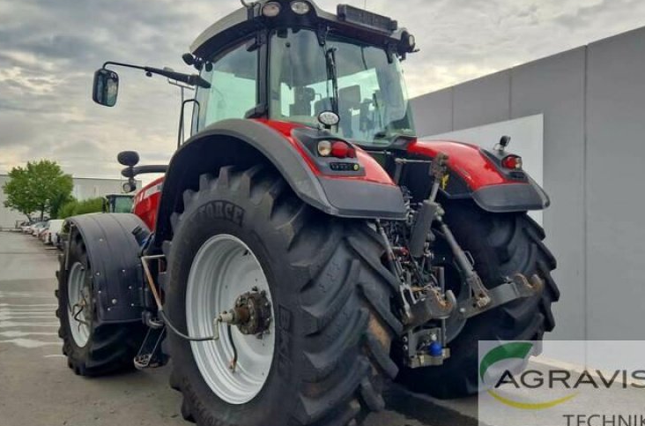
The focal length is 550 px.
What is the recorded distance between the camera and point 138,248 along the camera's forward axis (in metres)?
4.24

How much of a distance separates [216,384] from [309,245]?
1.18 meters

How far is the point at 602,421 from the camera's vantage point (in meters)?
3.47

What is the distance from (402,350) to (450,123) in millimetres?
4696

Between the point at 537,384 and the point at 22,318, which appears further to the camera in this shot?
the point at 22,318

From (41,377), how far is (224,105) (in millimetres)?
2697

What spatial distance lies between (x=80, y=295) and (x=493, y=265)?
349 centimetres

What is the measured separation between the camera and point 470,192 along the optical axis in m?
3.36

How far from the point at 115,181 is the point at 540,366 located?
254 feet

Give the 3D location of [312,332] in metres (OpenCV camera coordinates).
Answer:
(-0.04, 0.51, 2.33)

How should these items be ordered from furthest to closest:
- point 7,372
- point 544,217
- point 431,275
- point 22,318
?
point 22,318, point 544,217, point 7,372, point 431,275

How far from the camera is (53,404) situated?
148 inches

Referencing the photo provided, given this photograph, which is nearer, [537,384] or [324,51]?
[324,51]

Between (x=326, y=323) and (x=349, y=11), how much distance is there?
205 centimetres

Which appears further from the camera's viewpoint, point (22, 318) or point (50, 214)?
point (50, 214)

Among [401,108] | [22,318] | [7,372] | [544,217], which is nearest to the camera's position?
[401,108]

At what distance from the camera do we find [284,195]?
2.61 meters

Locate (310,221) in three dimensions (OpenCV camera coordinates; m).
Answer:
(-0.05, 0.04, 2.49)

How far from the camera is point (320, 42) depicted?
336 cm

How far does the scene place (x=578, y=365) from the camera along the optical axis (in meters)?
5.17

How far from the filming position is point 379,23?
3635 millimetres

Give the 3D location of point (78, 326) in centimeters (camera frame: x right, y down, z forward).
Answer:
(-212, 99, 475)

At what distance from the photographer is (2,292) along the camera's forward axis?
10198mm
